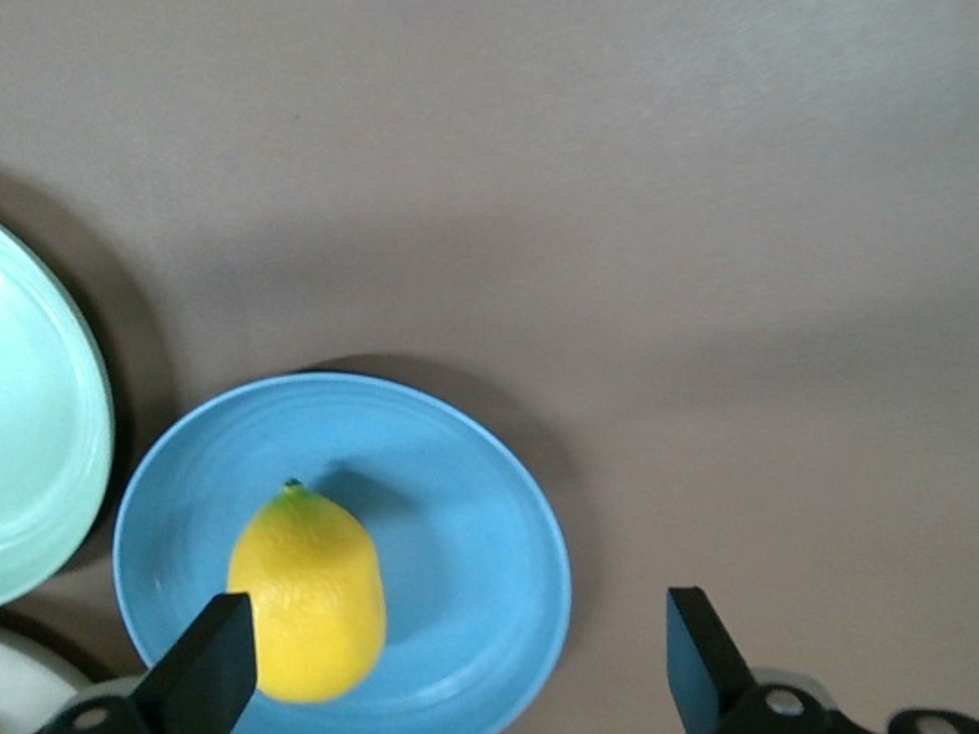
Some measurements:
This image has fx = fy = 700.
[request] which is closer to the gripper's fingertips, the blue plate at (461, 522) or the lemon? give the object's name.
[reply] the lemon
[request] Going sideways, which direction moves the gripper toward the mint green plate at (19, 405): right or left?
[reply] left
[request] If the robot picked up the lemon and carried it over to the mint green plate at (19, 405), would it move up or down in the image?
[reply] up
[request] In the direction the gripper is pointing, would moving 30 centimetres take the fingertips beyond the mint green plate at (19, 405)?
[reply] yes
